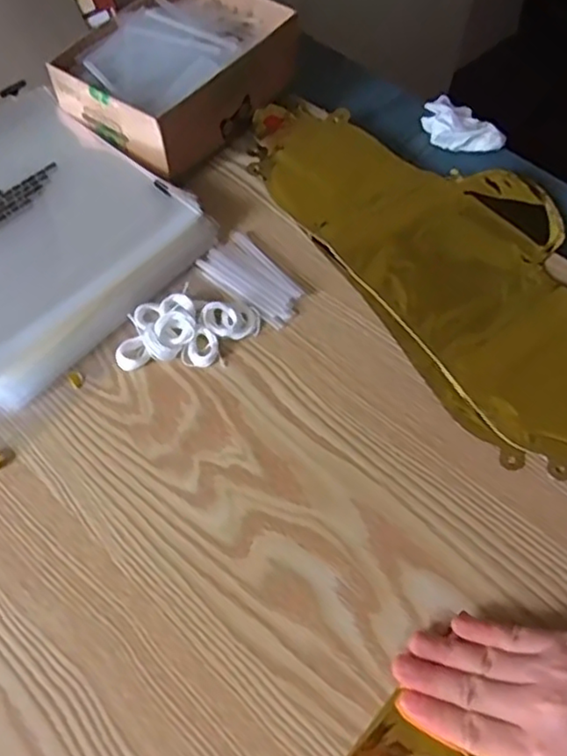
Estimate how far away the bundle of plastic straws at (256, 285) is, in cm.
50.1
